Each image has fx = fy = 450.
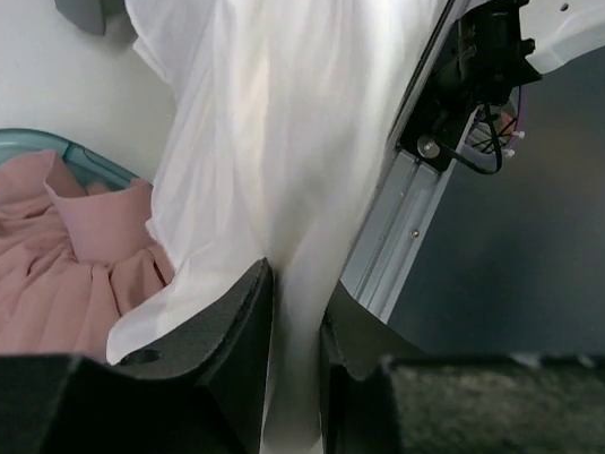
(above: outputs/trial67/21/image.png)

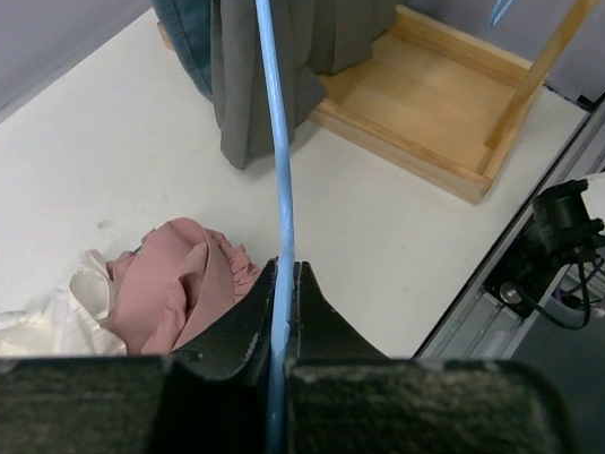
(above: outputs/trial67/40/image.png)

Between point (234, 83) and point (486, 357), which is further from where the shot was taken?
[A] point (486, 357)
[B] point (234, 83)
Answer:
A
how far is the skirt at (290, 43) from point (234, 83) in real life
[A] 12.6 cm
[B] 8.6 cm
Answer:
B
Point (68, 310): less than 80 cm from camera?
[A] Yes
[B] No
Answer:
A
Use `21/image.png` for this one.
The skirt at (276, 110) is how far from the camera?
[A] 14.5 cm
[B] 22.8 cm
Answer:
A
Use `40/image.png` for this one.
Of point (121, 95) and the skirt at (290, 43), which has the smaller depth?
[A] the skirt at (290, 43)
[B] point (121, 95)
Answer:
A
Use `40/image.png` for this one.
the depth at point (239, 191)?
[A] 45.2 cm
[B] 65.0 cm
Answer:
B
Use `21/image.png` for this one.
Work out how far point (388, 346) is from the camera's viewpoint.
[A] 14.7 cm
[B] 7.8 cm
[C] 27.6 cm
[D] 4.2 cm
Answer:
B
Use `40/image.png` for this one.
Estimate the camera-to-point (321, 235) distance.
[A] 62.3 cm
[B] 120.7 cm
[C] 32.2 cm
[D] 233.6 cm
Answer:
A
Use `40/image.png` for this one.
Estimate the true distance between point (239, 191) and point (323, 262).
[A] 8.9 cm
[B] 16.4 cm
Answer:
B
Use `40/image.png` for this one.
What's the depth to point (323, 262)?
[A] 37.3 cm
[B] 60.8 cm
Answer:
B
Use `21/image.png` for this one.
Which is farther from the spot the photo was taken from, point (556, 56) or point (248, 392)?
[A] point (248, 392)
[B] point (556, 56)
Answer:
B
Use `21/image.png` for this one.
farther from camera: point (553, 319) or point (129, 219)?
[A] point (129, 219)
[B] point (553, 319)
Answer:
B
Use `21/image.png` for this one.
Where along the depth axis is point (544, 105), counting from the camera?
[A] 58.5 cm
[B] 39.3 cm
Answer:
A
